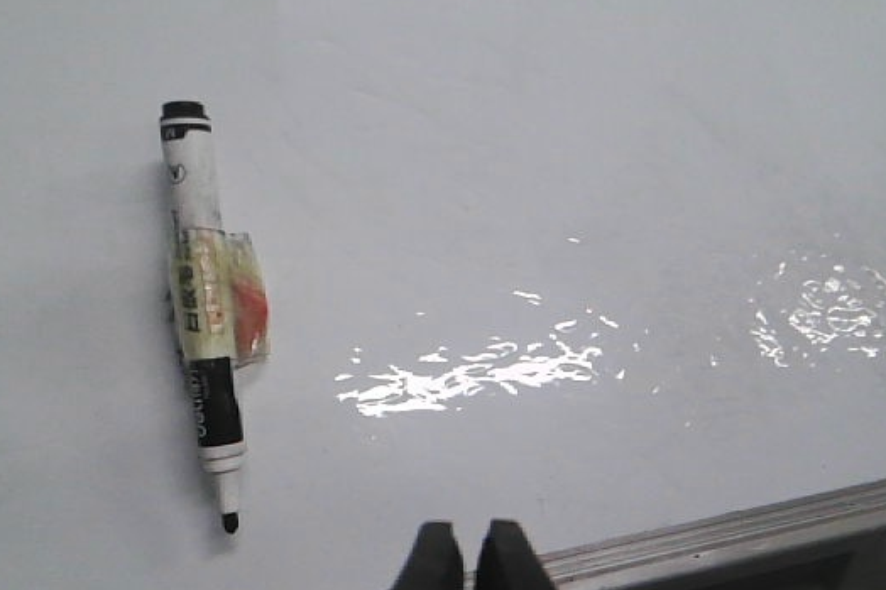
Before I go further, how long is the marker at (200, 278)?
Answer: ~134mm
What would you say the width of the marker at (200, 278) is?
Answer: ~17mm
